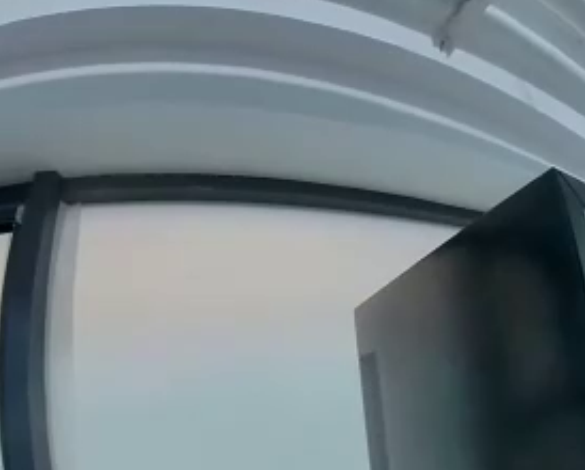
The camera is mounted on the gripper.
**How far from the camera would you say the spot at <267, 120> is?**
The depth is 901 mm.

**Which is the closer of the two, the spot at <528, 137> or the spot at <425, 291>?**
The spot at <425, 291> is closest.

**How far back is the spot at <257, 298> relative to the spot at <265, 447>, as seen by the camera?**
Something like 209 mm.

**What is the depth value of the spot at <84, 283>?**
I'd say 914 mm.

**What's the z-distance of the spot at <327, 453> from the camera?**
I'd say 748 mm.

